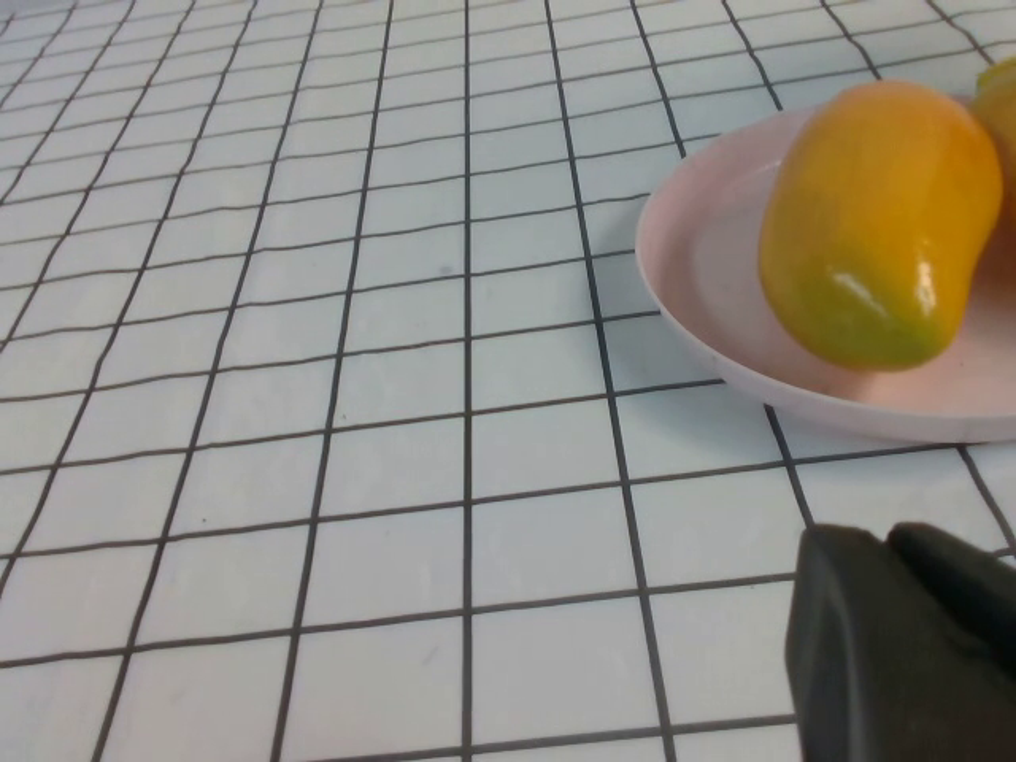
**Give the depth of the orange fruit relative to the camera. Answer in a sentence.**
I'd estimate 10.3 inches.

**Would the orange fruit make it through a 5 inches-wide passage? Yes or no?**
yes

